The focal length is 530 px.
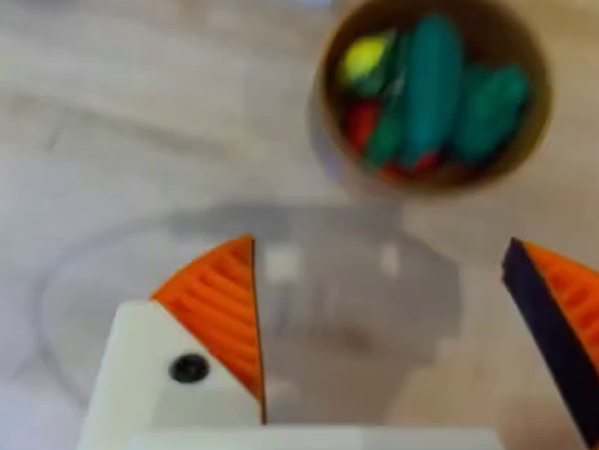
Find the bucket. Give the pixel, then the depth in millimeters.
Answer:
[435,89], 320 millimeters

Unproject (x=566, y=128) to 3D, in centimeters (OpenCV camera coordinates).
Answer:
(20.8, -7.5, 43.5)

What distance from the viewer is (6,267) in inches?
15.28

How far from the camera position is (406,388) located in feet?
1.33

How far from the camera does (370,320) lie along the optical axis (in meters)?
0.41

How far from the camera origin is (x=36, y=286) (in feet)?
1.28

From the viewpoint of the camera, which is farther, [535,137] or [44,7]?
[44,7]

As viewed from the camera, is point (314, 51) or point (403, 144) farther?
point (314, 51)

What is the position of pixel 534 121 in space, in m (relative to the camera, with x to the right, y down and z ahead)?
(0.143, -0.063, 0.337)

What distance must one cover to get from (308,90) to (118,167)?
16.0 centimetres

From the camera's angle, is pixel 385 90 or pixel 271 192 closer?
pixel 385 90

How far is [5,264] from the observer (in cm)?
38.8

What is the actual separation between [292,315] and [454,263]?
0.13 m

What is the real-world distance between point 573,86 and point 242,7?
0.27 metres

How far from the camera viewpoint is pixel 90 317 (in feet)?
1.28

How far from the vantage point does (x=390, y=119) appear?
327mm

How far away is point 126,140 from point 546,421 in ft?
1.27

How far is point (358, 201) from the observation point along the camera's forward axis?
16.37 inches
